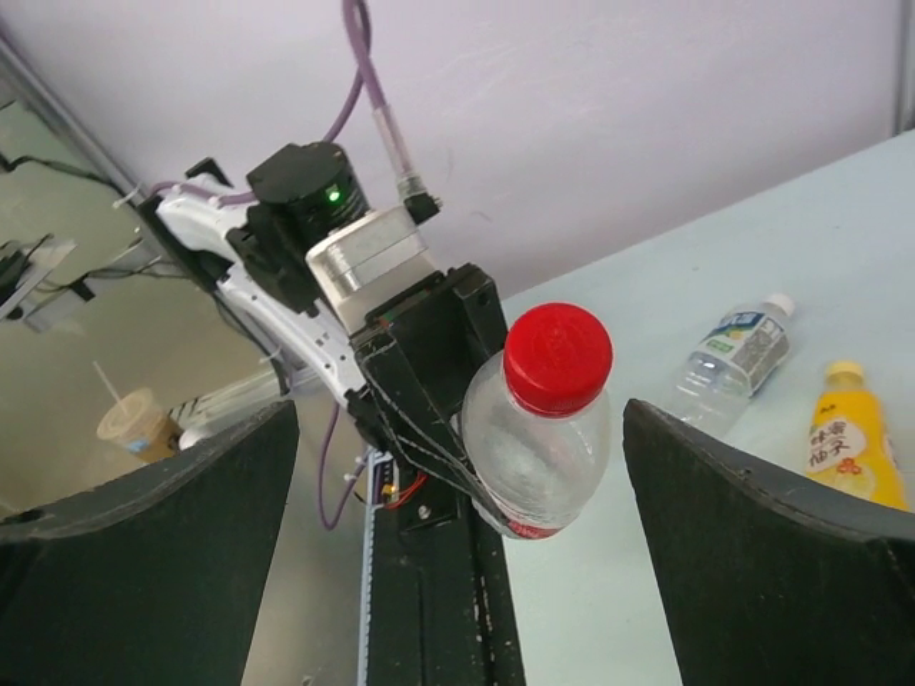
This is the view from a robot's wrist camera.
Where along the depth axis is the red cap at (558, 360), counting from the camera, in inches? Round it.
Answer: 6
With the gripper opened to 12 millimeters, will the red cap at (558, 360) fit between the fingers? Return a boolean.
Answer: false
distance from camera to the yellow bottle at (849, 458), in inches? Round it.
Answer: 17
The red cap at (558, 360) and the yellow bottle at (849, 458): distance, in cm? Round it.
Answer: 39
